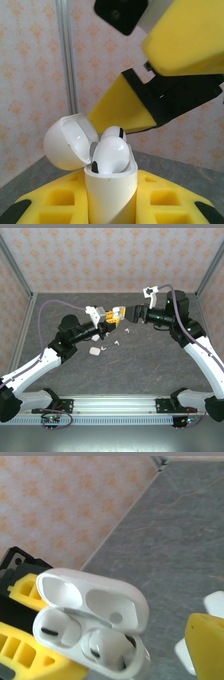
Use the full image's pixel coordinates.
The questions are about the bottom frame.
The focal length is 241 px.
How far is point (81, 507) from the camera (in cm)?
82.3
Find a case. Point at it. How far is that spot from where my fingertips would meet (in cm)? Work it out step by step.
Where the fingertips would meet: at (79, 624), depth: about 9.3 cm
Case: at (91, 625), depth: about 11.5 cm
Forward = object depth - fingertip depth = 11.5 - 9.3 = 2.2 cm
Right of the fingertips: about 0.6 cm
Down from the fingertips: about 0.9 cm
Distance = sqrt(forward^2 + right^2 + down^2) = sqrt(2.2^2 + 0.6^2 + 0.9^2) = 2.5 cm
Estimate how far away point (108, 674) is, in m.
0.104
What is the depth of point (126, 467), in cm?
85.7
